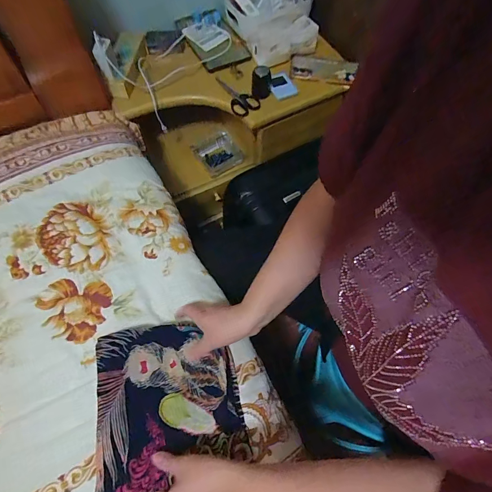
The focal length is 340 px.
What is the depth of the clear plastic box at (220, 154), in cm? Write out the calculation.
Endpoints: (201, 163), (237, 144)
Physical span ~ 10.4 cm
Span in the image = sqrt((237 - 201)**2 + (163 - 144)**2) = 41 px
Depth = focal length * physical span / span in the image = 340 * 10.4 / 41 = 86.2 cm
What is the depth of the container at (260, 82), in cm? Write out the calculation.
Endpoints: (261, 65), (260, 100)
Physical span ~ 7.4 cm
Span in the image = sqrt((261 - 260)**2 + (100 - 65)**2) = 35 px
Depth = focal length * physical span / span in the image = 340 * 7.4 / 35 = 71.9 cm
